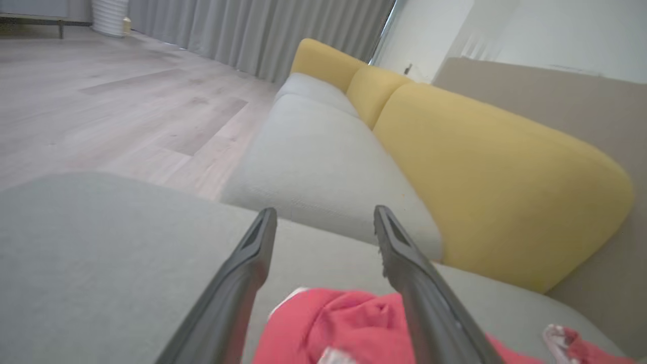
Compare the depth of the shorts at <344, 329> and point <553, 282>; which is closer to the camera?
the shorts at <344, 329>
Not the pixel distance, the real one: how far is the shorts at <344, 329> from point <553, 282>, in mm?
around 755 mm
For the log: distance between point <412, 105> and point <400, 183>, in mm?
around 551 mm
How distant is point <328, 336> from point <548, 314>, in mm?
around 513 mm
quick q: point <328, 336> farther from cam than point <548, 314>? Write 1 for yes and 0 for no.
0
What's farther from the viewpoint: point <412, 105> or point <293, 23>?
point <293, 23>
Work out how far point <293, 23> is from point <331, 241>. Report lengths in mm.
around 3555 mm
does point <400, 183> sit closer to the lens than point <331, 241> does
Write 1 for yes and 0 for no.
0
